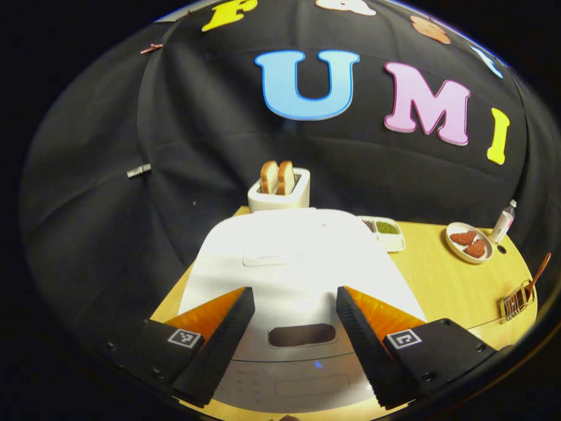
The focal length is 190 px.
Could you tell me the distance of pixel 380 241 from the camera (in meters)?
0.450

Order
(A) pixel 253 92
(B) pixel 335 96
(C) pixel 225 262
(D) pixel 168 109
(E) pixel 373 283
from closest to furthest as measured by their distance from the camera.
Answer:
1. (E) pixel 373 283
2. (C) pixel 225 262
3. (B) pixel 335 96
4. (A) pixel 253 92
5. (D) pixel 168 109

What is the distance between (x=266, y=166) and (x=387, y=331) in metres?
0.442

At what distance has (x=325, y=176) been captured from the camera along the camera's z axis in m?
0.615

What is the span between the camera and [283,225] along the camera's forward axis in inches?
11.13

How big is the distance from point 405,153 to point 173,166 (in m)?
0.865

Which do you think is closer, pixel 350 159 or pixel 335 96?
pixel 335 96

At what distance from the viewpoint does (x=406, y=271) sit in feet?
1.167

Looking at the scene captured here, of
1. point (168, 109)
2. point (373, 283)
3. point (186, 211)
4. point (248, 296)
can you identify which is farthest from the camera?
point (186, 211)

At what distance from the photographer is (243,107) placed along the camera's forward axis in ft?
1.741

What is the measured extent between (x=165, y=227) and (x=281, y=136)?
2.180 ft

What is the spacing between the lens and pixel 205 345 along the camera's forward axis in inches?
2.59

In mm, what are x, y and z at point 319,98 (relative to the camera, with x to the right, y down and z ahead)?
(113, -388, 465)

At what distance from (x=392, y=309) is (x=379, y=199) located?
59.9 centimetres

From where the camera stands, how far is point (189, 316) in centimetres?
9.5

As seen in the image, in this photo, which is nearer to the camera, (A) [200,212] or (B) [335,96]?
(B) [335,96]

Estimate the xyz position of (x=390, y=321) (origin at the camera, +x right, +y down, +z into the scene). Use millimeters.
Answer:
(67, 79, 82)

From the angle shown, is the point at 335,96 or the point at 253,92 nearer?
the point at 335,96

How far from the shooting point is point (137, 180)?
1.910 feet

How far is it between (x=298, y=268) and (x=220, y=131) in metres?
0.589

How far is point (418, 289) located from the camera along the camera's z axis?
0.299 metres

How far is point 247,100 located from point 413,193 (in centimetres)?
69.2

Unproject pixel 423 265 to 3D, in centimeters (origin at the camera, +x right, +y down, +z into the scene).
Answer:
(36.7, 16.1, 35.6)
